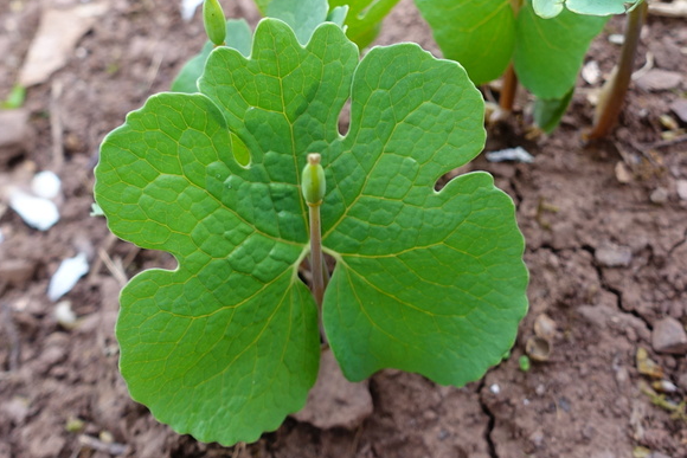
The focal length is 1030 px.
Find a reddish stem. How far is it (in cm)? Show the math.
Position in the image: (618, 78)
Edge pixels: (596, 139), (644, 1)
Size in pixels = √((644 - 596)² + (139 - 1)²) = 146 px
Actual size ≈ 5.0 cm
Depth = focal length × actual size / size in pixels = 1030 × 5.0 / 146 = 35.3 cm
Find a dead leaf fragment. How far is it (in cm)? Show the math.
Position in the image: (57, 40)
Edge pixels: (19, 83), (97, 2)
Size in pixels = √((97 - 19)² + (83 - 2)²) = 112 px
Actual size ≈ 5.3 cm
Depth = focal length × actual size / size in pixels = 1030 × 5.3 / 112 = 48.7 cm
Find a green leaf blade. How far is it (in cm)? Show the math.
Position in the image: (417, 231)
Edge pixels: (403, 44), (434, 380)
Size in pixels = √((434 - 403)² + (380 - 44)²) = 337 px
Actual size ≈ 9.3 cm
Depth = focal length × actual size / size in pixels = 1030 × 9.3 / 337 = 28.4 cm
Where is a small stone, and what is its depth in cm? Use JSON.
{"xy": [4, 134], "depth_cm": 43.9}
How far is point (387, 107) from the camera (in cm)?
27.5
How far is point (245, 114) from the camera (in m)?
0.274
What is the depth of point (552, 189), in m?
0.363
